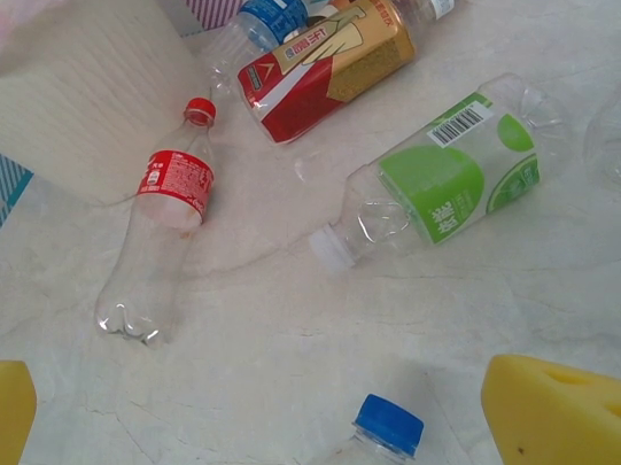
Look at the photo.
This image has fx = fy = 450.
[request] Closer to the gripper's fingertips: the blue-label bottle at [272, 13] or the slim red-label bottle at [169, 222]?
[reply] the slim red-label bottle
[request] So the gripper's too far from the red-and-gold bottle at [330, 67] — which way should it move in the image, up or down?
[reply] up
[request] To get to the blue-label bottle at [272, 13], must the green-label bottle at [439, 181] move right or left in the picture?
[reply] left
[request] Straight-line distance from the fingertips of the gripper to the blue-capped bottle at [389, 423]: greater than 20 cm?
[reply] no
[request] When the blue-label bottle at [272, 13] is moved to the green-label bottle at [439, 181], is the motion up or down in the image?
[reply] down
